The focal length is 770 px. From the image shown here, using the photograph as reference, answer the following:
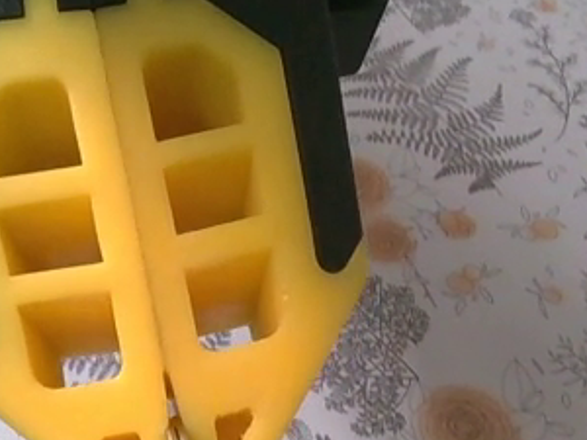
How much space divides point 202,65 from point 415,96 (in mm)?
392

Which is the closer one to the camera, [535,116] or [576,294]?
[576,294]

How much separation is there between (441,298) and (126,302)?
0.973 ft

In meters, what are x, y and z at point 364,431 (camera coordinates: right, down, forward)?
(0.029, 0.088, 0.315)

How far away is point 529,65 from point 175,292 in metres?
0.453

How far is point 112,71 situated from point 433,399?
27.2 centimetres

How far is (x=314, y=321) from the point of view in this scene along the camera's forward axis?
0.296ft

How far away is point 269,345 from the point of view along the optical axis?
0.089m

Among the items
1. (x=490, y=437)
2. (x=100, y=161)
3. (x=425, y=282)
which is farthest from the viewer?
(x=425, y=282)

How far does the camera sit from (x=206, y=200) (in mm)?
93

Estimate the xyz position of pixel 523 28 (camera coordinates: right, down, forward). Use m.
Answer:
(0.147, -0.122, 0.527)

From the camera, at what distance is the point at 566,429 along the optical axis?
1.063 ft

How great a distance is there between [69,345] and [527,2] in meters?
0.515

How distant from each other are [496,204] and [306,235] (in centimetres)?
33.8

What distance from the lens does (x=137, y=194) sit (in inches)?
3.37

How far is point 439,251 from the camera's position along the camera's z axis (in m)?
0.387

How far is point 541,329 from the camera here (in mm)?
359

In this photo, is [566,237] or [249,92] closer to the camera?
[249,92]

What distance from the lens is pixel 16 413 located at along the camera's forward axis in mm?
82

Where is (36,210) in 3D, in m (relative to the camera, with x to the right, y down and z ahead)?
(-0.029, -0.001, 0.084)

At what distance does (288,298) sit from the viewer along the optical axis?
0.293ft

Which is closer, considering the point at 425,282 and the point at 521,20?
the point at 425,282

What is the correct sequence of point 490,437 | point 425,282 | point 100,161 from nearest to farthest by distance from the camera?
point 100,161 → point 490,437 → point 425,282
